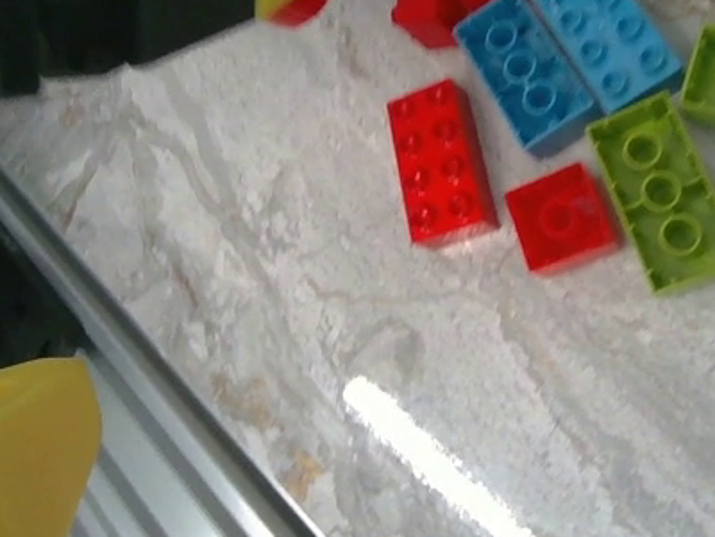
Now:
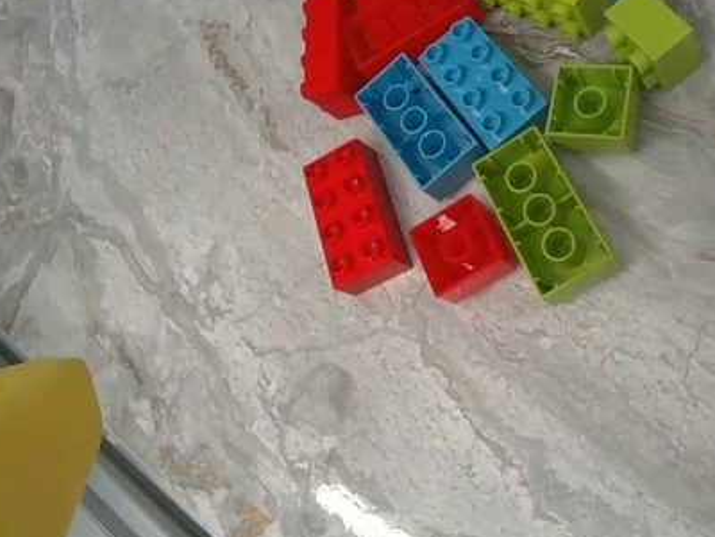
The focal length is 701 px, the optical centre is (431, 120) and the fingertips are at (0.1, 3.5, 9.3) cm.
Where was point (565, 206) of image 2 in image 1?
[692, 191]
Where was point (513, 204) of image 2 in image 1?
[630, 180]
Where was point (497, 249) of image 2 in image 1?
[605, 227]
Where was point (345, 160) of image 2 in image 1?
[437, 101]
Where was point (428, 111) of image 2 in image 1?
[537, 58]
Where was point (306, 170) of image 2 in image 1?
[390, 107]
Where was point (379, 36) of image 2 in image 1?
out of view
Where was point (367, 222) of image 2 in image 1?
[456, 175]
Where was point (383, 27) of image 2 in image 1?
out of view
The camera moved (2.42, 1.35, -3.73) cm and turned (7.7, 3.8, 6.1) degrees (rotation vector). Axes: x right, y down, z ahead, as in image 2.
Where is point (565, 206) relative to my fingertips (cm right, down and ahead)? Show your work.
Same point in image 1: (692, 191)
Lens distortion: small
Without the rotation = (692, 191) rotated by (-7.7, -3.8, -6.1) degrees = (656, 259)
Disparity in x = 656 - 565 = 91 px
Pixels from centre = 656 - 431 = 225 px
Depth = (focal length * move right - pixels from centre * move ahead) / disparity = (701 * 2.42 - 225 * (-3.73)) / 91 = (1696.42 - (-839.25)) / 91 = 2535.67 / 91 = 27.9 cm
Right of the camera = (x - centre x) * depth / focal length = (565 - 431) * 27.9 / 701 = 5.3 cm
Down from the camera = (y - centre y) * depth / focal length = (206 - 120) * 27.9 / 701 = 3.4 cm
From the fingertips = (right, down, depth) - fingertips = (5.3, 3.4, 27.9) - (0.1, 3.5, 9.3) = (5.2, -0.1, 18.6) cm
Between the fingers? no
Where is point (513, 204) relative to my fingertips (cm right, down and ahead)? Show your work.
Same point in image 1: (630, 180)
Lens distortion: small
Without the rotation = (630, 180) rotated by (-7.7, -3.8, -6.1) degrees = (594, 255)
Disparity in x = 594 - 513 = 81 px
Pixels from centre = 594 - 431 = 163 px
Depth = (focal length * move right - pixels from centre * move ahead) / disparity = (701 * 2.42 - 163 * (-3.73)) / 81 = (1696.42 - (-607.99)) / 81 = 2304.41 / 81 = 28.4 cm
Right of the camera = (x - centre x) * depth / focal length = (513 - 431) * 28.4 / 701 = 3.3 cm
Down from the camera = (y - centre y) * depth / focal length = (204 - 120) * 28.4 / 701 = 3.4 cm
From the fingertips = (right, down, depth) - fingertips = (3.3, 3.4, 28.4) - (0.1, 3.5, 9.3) = (3.2, -0.1, 19.1) cm
Between the fingers? no
